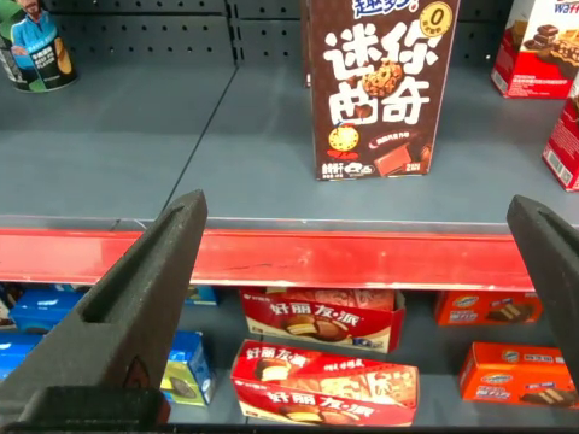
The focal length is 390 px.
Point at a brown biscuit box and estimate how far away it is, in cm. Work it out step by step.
Location: (379, 83)
Endpoints: (311, 89), (442, 89)
Size in pixels = 442 - 311 = 131 px
True size ~ 8.8 cm
Distance = focal length * true size / size in pixels = 390 * 8.8 / 131 = 26.2 cm
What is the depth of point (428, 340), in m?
0.640
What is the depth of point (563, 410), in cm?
55.7
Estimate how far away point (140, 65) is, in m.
0.463
